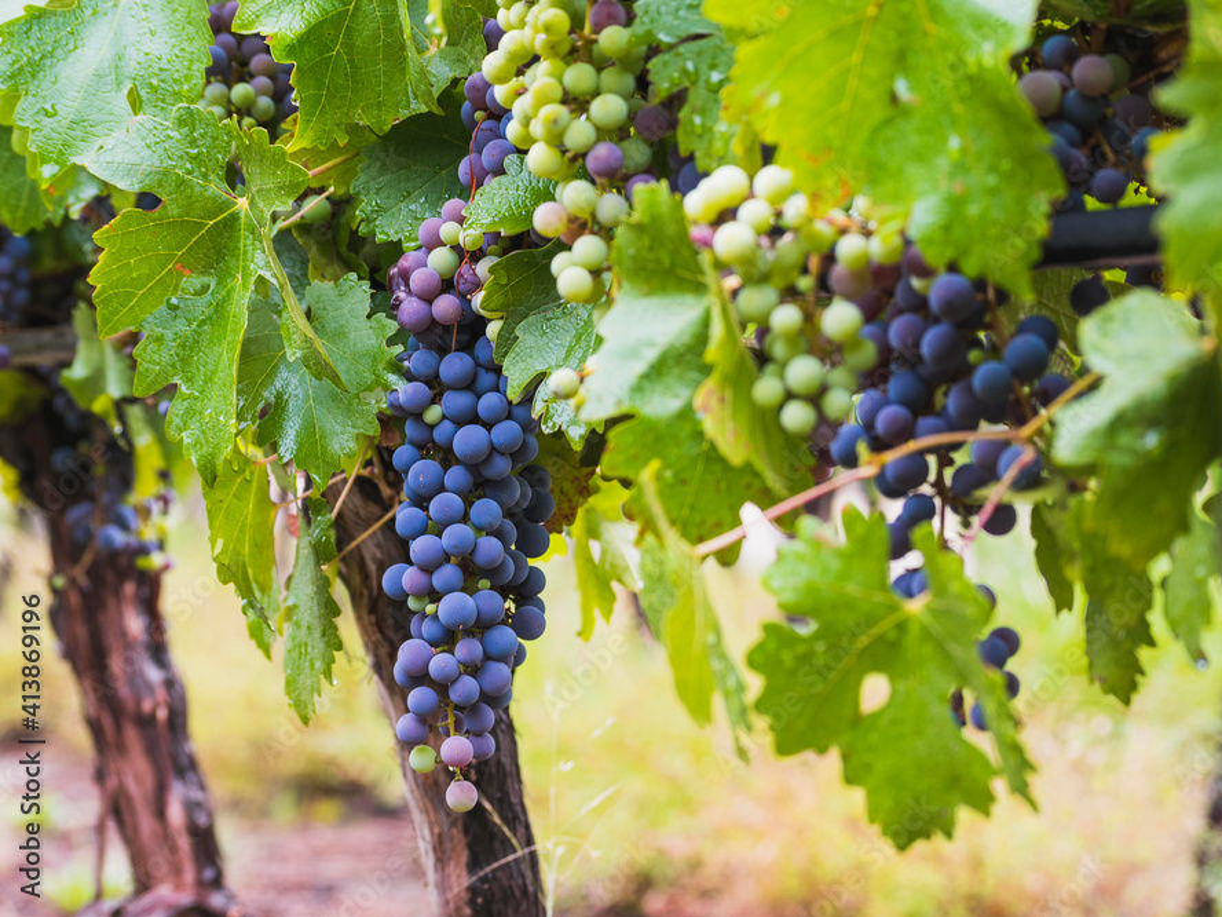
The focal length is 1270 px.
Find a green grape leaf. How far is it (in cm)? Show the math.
Pixel: (189, 263)
Edge pixels: (191, 106), (202, 475)
Size in pixels = √((202 - 191)² + (475 - 106)²) = 369 px
True size ≈ 13.8 cm
Distance = focal length · true size / size in pixels = 1270 · 13.8 / 369 = 47.5 cm
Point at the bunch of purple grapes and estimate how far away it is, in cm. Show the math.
Pixel: (461, 519)
Edge pixels: (453, 201), (469, 808)
Size in pixels = √((469 - 453)² + (808 - 201)²) = 607 px
True size ≈ 23.1 cm
Distance = focal length · true size / size in pixels = 1270 · 23.1 / 607 = 48.3 cm
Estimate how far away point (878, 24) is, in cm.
34.4
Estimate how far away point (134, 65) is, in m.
0.50
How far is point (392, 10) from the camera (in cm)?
48.5
